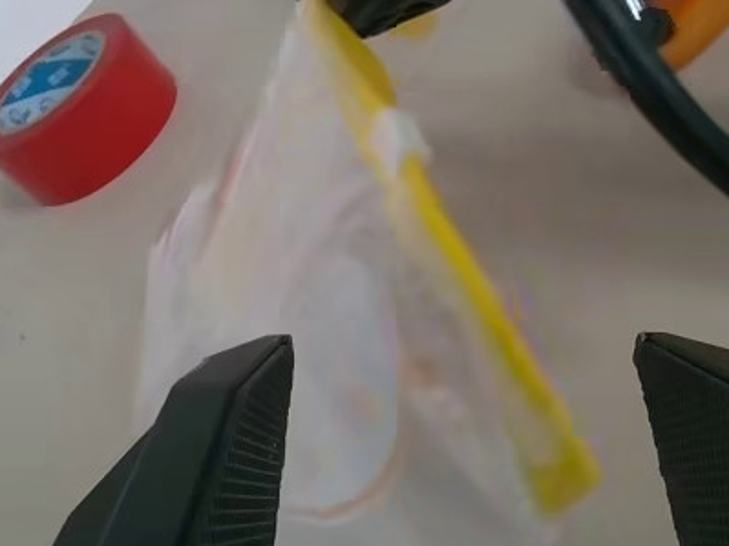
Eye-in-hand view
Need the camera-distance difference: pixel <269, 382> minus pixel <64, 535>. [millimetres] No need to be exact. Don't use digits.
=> Twenty-five millimetres
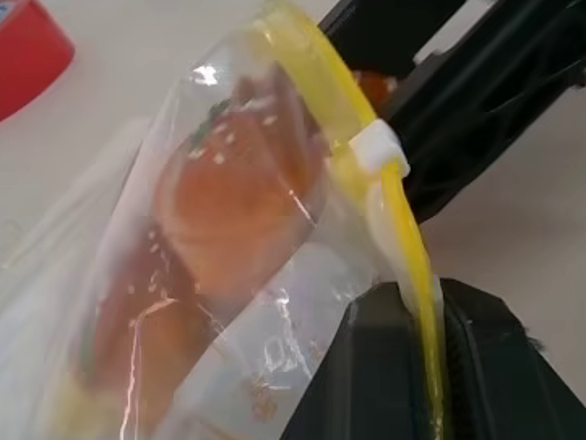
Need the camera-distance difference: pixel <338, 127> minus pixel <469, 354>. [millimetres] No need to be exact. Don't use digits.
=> Thirty-five millimetres
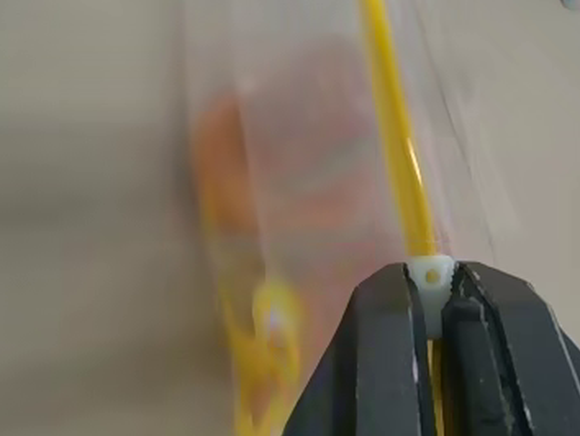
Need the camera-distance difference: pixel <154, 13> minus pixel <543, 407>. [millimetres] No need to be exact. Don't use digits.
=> One hundred thirty-three millimetres
